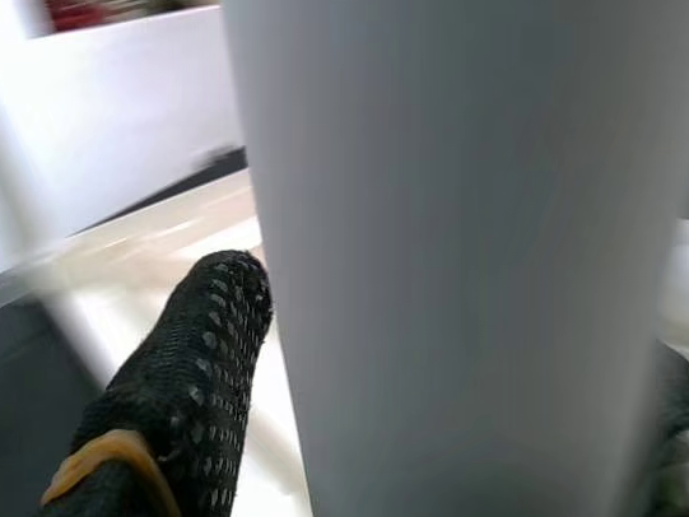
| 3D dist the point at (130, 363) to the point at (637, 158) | 5.9cm |
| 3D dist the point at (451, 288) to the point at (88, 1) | 91.2cm |
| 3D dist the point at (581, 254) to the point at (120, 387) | 5.2cm |
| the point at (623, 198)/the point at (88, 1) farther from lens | The point at (88, 1) |
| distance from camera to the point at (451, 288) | 5.1cm |
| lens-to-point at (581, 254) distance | 4.8cm |
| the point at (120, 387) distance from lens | 6.0cm |
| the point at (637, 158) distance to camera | 4.6cm |
